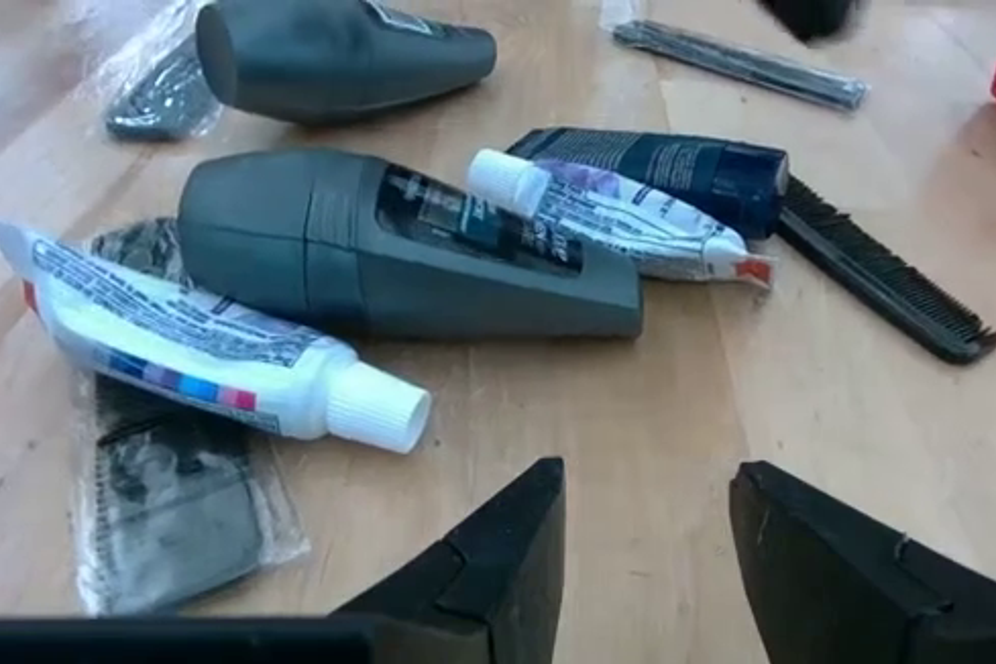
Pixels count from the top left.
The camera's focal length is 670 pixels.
Straight-line distance, the grey bottle at (x=406, y=265) to the white toothpaste tube at (x=212, y=335): 1.8 in.
Of the sachet and the black comb, the lower depth value goes to the sachet.
The width of the grey bottle is 1.6 in.
Physically, the grey bottle is about 4.3 in in length.
From the viewpoint of this photo, the grey bottle is 5.9 in away.
